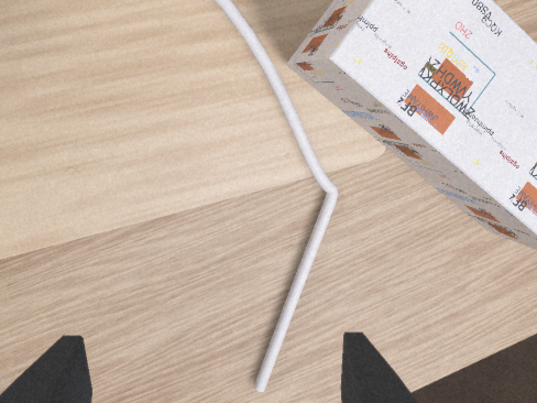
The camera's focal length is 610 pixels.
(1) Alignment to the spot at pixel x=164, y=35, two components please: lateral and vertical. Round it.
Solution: 4 centimetres to the left, 2 centimetres up
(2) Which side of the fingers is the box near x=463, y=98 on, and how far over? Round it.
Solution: 10 centimetres to the right
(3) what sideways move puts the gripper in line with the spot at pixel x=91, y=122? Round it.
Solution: 8 centimetres to the left
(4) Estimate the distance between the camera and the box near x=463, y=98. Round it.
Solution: 26 centimetres
